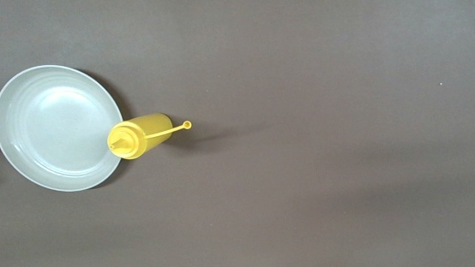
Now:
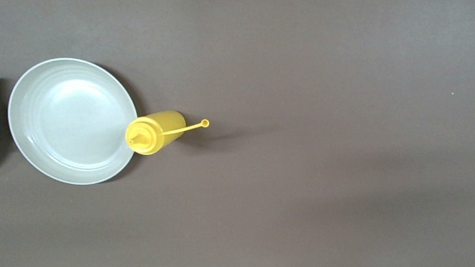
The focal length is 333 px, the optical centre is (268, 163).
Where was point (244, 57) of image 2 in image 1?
[228, 56]
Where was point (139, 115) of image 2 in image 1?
[124, 119]
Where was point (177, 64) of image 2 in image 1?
[161, 66]
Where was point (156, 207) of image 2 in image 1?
[147, 211]
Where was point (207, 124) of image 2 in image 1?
[189, 126]
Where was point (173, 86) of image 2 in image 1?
[158, 88]
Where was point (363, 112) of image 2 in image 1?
[351, 106]
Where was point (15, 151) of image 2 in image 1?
[2, 160]
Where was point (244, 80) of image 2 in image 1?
[229, 79]
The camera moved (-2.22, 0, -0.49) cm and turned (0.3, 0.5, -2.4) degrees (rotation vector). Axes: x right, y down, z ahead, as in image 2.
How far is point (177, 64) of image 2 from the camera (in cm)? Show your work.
Match in image 1: (161, 66)
Lens distortion: small
With the camera's turn undone = (161, 66) rotated by (-0.3, -0.5, 2.4) degrees = (162, 63)
Parallax in x = 162 − 177 = -15 px
Pixels from centre = 162 − 268 = -106 px
Depth = (focal length × move right − pixels from centre × move ahead) ÷ parallax = (333 × (-2.22) − (-106) × (-0.49)) ÷ (-15) = (-739.26 − 51.94) ÷ (-15) = -791.2 ÷ (-15) = 52.7 cm
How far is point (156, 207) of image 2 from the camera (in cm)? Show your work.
Match in image 1: (147, 211)
Lens distortion: small
With the camera's turn undone = (147, 211) rotated by (-0.3, -0.5, 2.4) degrees = (142, 208)
Parallax in x = 142 − 156 = -14 px
Pixels from centre = 142 − 268 = -126 px
Depth = (focal length × move right − pixels from centre × move ahead) ÷ parallax = (333 × (-2.22) − (-126) × (-0.49)) ÷ (-14) = (-739.26 − 61.74) ÷ (-14) = -801 ÷ (-14) = 57.2 cm
